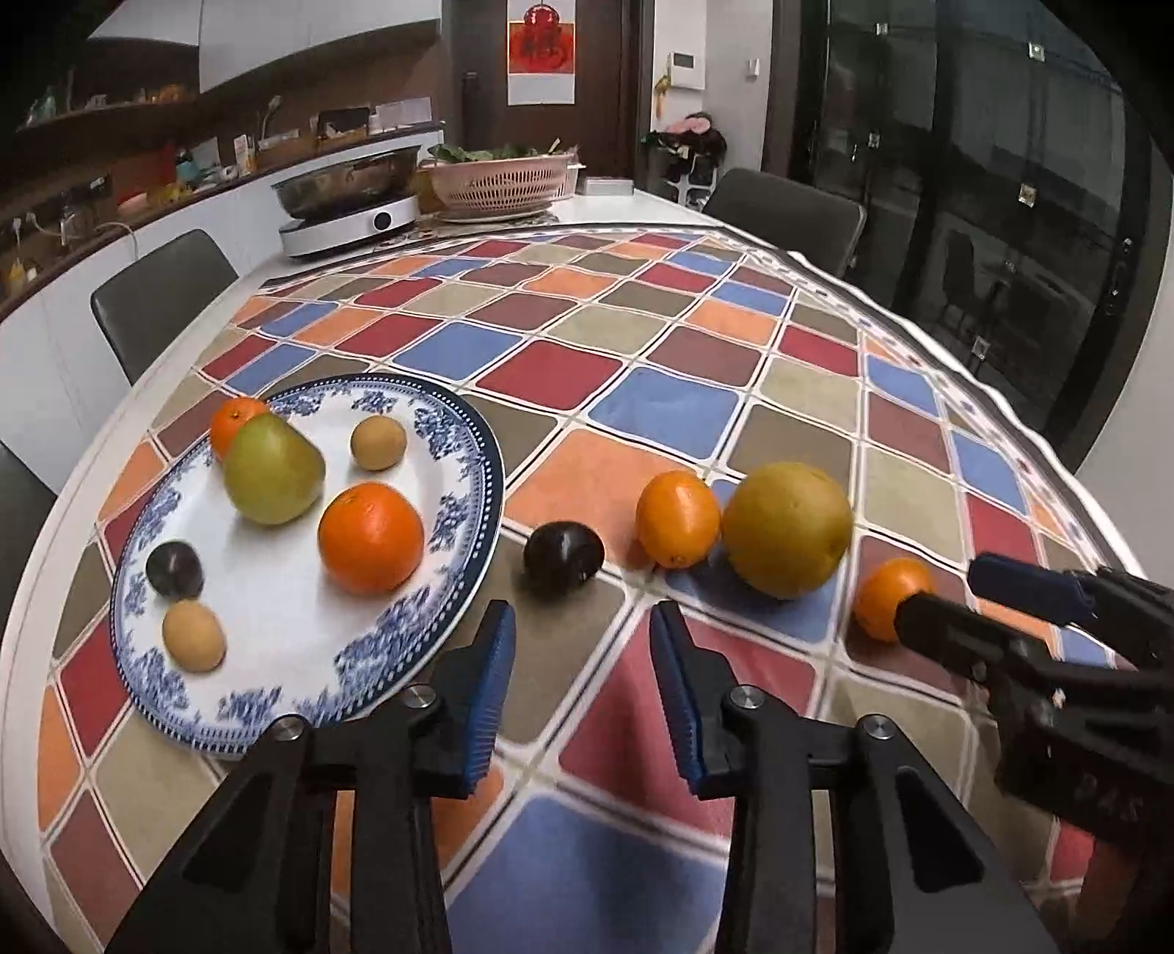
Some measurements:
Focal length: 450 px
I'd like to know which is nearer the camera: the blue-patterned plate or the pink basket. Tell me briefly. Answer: It's the blue-patterned plate.
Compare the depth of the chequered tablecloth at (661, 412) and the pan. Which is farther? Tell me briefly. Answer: That would be the pan.
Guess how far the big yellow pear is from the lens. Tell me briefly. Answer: Around 13 centimetres.
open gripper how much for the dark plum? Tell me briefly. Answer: Best guess: 3 centimetres.
